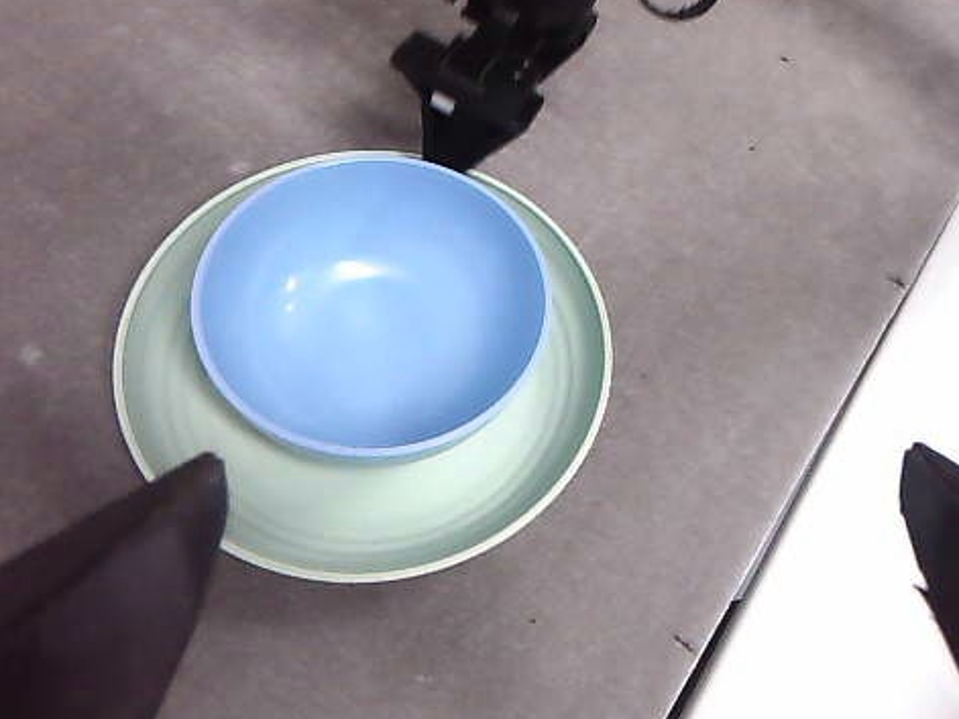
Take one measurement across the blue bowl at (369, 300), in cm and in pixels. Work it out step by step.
Actual size: about 14.2 cm
Edges: (192, 306), (548, 306)
Apparent size = 548 - 192 = 356 px
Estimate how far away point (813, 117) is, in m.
0.542
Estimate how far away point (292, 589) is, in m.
0.356
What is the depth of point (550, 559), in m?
0.377
